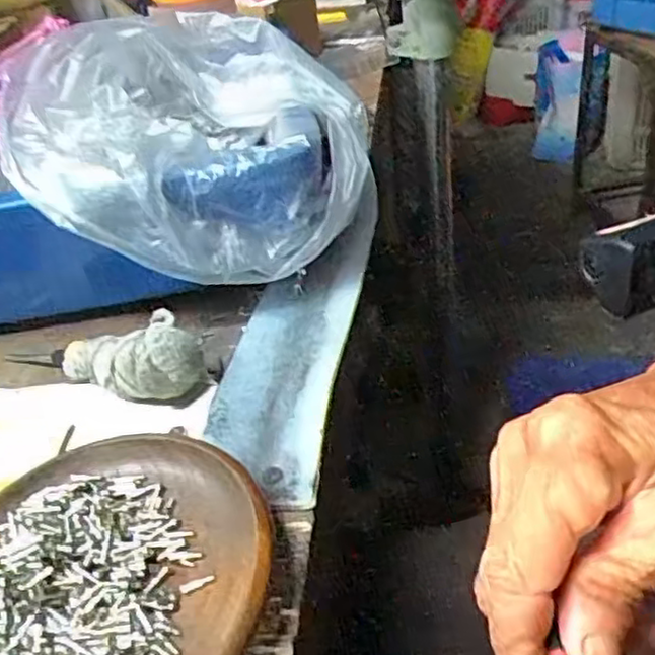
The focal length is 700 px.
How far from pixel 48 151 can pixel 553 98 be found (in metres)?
1.761

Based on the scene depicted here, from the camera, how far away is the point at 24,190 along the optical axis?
31.5 centimetres

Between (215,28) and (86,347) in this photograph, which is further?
(215,28)

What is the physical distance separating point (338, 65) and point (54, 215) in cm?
45.7

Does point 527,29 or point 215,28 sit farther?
point 527,29

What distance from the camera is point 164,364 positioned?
300 mm

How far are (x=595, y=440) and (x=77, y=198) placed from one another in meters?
0.240

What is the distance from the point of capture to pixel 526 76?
2.127 m

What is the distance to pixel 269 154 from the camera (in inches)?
12.77

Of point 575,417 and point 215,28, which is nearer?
point 575,417

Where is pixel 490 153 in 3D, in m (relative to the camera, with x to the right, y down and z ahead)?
(0.488, -0.521, 2.075)

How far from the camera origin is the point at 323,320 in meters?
0.344

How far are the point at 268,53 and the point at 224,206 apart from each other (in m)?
0.128

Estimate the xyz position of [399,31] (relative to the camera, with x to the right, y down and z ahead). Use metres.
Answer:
(0.070, -0.285, 0.667)

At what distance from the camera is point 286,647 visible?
0.221m

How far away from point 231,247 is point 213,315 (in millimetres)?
48

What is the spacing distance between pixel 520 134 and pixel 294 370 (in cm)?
197.2

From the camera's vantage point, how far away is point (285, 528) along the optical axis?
25.5 centimetres

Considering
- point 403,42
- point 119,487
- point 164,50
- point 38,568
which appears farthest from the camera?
point 403,42

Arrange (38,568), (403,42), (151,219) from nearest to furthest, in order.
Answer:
(38,568) → (151,219) → (403,42)

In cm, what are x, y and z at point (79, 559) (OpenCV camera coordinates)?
(-8.3, 7.7, 24.1)

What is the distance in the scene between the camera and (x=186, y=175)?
12.74 inches

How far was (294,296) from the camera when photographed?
36.5 centimetres
